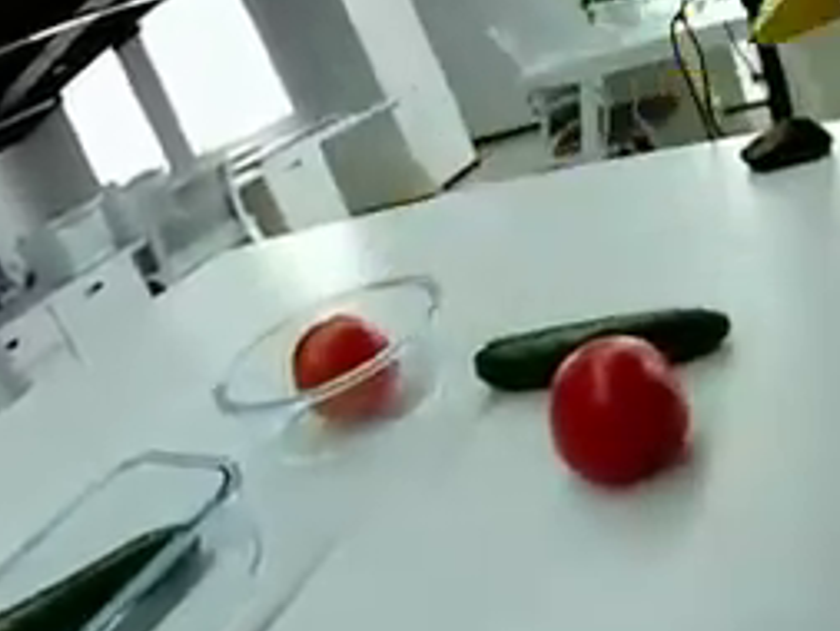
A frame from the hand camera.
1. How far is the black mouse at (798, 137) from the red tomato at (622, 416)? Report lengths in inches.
17.5 inches
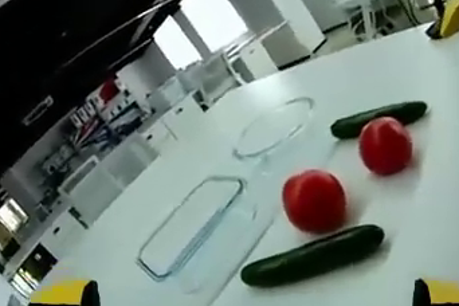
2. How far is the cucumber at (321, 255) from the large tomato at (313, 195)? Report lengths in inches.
2.6 inches
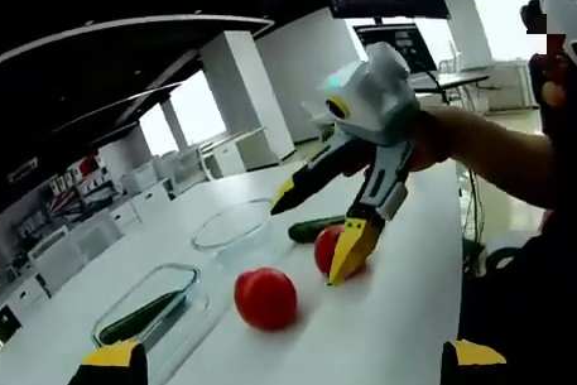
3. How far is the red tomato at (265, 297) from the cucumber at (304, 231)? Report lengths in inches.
6.9 inches
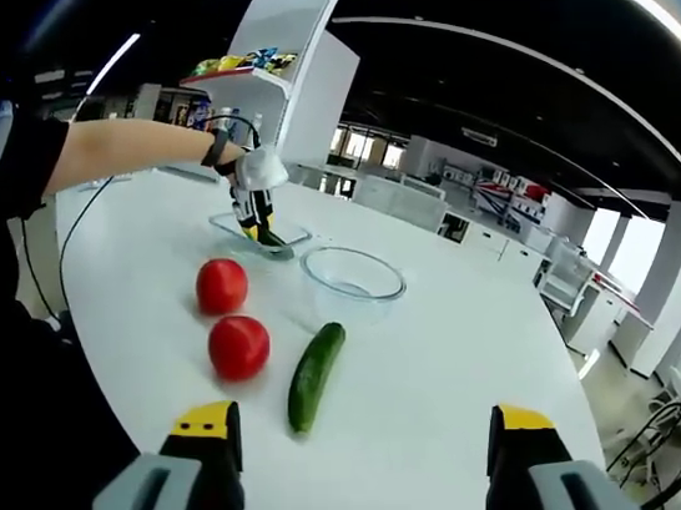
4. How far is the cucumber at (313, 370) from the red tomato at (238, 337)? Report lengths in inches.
3.2 inches
